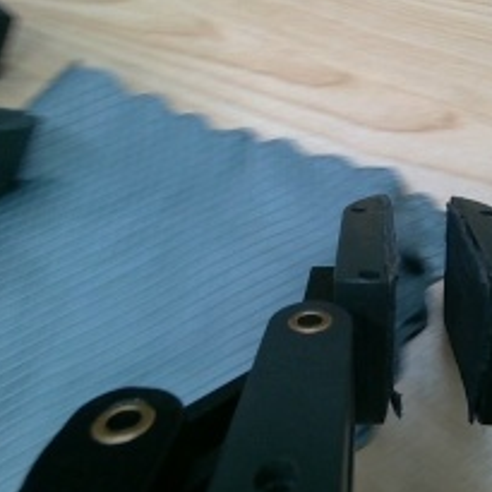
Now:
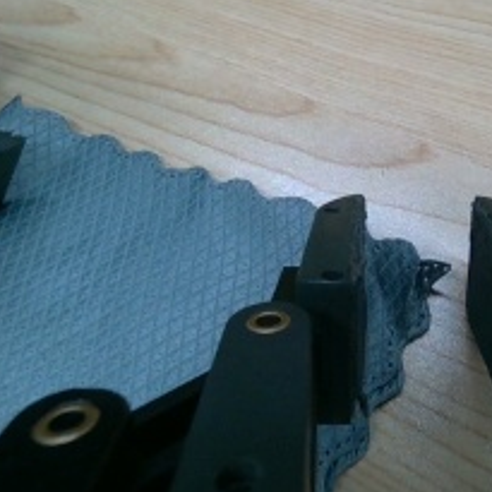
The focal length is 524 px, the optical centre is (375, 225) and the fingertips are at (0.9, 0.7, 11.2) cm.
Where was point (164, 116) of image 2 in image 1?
[209, 84]
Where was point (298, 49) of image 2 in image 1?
[335, 28]
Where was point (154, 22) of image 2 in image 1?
[201, 3]
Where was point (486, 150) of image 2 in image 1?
out of view
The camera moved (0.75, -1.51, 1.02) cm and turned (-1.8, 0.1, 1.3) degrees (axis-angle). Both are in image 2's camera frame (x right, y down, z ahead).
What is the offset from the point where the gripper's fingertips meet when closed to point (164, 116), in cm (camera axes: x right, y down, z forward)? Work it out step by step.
Same point in image 1: (209, 84)
Lens distortion: small
Corrected for the turn = (209, 84) rotated by (1.8, -0.1, -1.3) degrees = (203, 70)
Disparity in y = 70 − 116 = -46 px
Pixels from centre = 70 − 225 = -155 px
Depth = (focal length × move down − pixels from centre × move ahead) ÷ disparity = (524 × (-1.51) − (-155) × 1.02) ÷ (-46) = (-791.24 − (-158.1)) ÷ (-46) = -633.14 ÷ (-46) = 13.8 cm
Right of the camera = (x − centre x) × depth ÷ focal length = (164 − 375) × 13.8 ÷ 524 = -5.6 cm
Down from the camera = (y − centre y) × depth ÷ focal length = (116 − 225) × 13.8 ÷ 524 = -2.9 cm
Offset = (right, down, depth) − fingertips = (-5.6, -2.9, 13.8) − (0.9, 0.7, 11.2) = (-6.5, -3.6, 2.6) cm
Is that point where the fingertips would close? no
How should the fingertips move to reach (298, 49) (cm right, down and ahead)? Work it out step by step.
Same point in image 1: (335, 28)
Lens distortion: small
Corrected for the turn = (335, 28) rotated by (1.8, -0.1, -1.3) degrees = (329, 10)
Disparity in y = 10 − 49 = -39 px
Pixels from centre = 10 − 225 = -215 px
Depth = (focal length × move down − pixels from centre × move ahead) ÷ disparity = (524 × (-1.51) − (-215) × 1.02) ÷ (-39) = (-791.24 − (-219.3)) ÷ (-39) = -571.94 ÷ (-39) = 14.7 cm
Right of the camera = (x − centre x) × depth ÷ focal length = (298 − 375) × 14.7 ÷ 524 = -2.2 cm
Down from the camera = (y − centre y) × depth ÷ focal length = (49 − 225) × 14.7 ÷ 524 = -4.9 cm
Offset = (right, down, depth) − fingertips = (-2.2, -4.9, 14.7) − (0.9, 0.7, 11.2) = (-3.1, -5.6, 3.5) cm
Is that point where the fingertips would close? no
